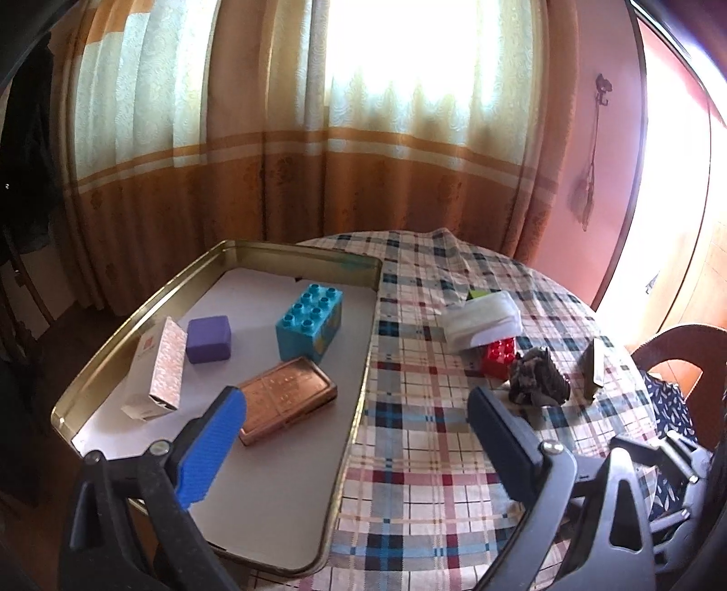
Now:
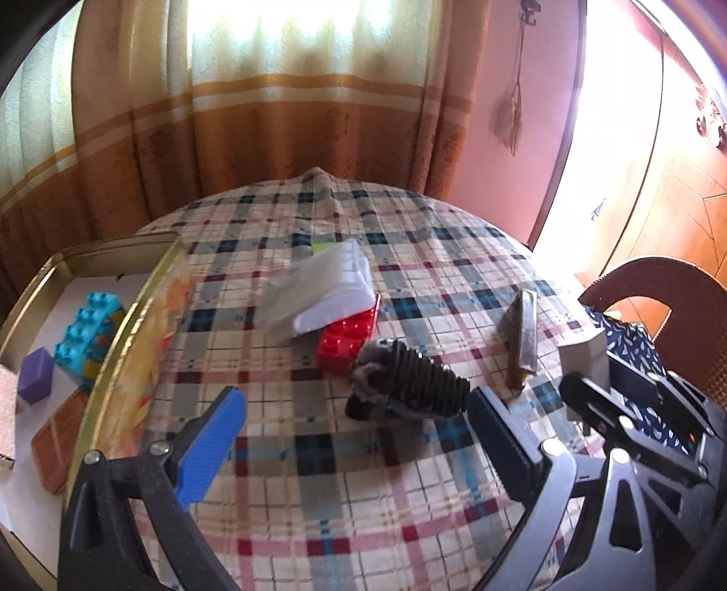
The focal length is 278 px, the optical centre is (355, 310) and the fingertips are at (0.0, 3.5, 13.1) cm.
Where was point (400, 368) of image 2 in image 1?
[549, 363]
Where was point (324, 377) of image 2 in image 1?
[485, 376]
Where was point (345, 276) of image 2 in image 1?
[510, 311]
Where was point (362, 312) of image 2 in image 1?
[510, 338]
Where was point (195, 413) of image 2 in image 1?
[401, 390]
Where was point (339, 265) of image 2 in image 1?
[504, 305]
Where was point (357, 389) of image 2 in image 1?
[523, 375]
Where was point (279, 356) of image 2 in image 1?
[454, 360]
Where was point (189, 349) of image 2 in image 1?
[383, 347]
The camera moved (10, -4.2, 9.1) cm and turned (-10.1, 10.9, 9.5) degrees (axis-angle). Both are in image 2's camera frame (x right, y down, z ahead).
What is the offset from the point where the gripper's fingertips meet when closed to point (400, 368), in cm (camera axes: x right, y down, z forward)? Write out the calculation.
In image 1: (549, 363)
Lens distortion: noticeable, but triangulation still works here
With the camera's turn undone = (549, 363) rotated by (10.1, -10.9, -9.5) degrees = (479, 286)
Disparity in y = 286 - 368 = -82 px
Pixels from centre = 286 - 310 = -24 px
Depth = (focal length × move down - pixels from centre × move ahead) / disparity = (278 × (-4.2) - (-24) × 9.1) / (-82) = (-1167.6 - (-218.4)) / (-82) = -949.2 / (-82) = 11.6 cm
Right of the camera = (x - centre x) × depth / focal length = (400 - 355) × 11.6 / 278 = 1.9 cm
Down from the camera = (y - centre y) × depth / focal length = (368 - 310) × 11.6 / 278 = 2.4 cm
Offset = (right, down, depth) - fingertips = (1.9, 2.4, 11.6) - (0.0, 3.5, 13.1) = (1.9, -1.1, -1.5) cm
Would closing now pinch that exact spot? maybe
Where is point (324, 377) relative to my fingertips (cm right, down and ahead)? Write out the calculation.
In image 1: (485, 376)
Lens distortion: too large to triangulate
Depth by eye ≈ 17.3 cm
Right of the camera = (x - centre x) × depth / focal length = (324 - 355) × 17.3 / 278 = -1.9 cm
Down from the camera = (y - centre y) × depth / focal length = (377 - 310) × 17.3 / 278 = 4.2 cm
Offset = (right, down, depth) - fingertips = (-1.9, 4.2, 17.3) - (0.0, 3.5, 13.1) = (-1.9, 0.7, 4.2) cm
Would closing now pinch that exact spot? no
